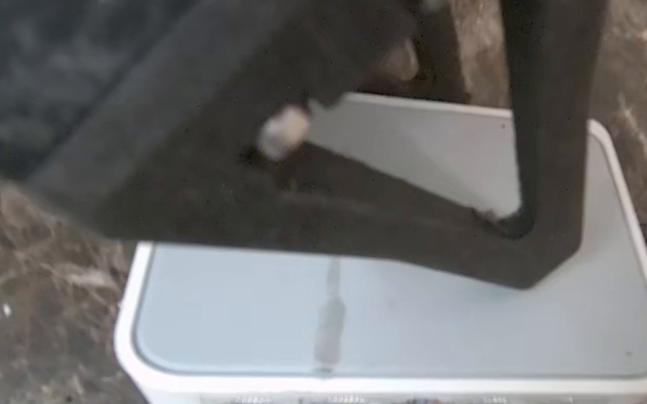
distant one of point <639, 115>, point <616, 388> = point <639, 115>
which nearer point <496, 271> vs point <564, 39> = point <564, 39>
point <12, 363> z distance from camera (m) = 0.133
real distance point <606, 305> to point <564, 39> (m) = 0.058
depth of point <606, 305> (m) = 0.095
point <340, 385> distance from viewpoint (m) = 0.086
